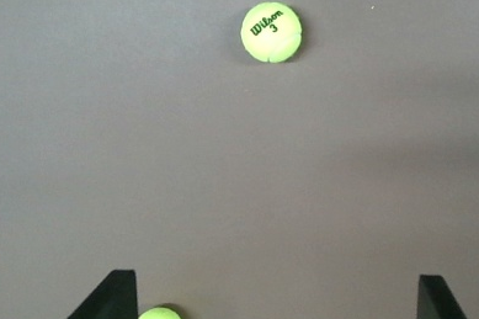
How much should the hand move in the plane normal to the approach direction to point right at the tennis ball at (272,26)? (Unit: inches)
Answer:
1.1 inches to the left, then 5.3 inches up
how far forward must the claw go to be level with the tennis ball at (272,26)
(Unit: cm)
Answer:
36.9 centimeters
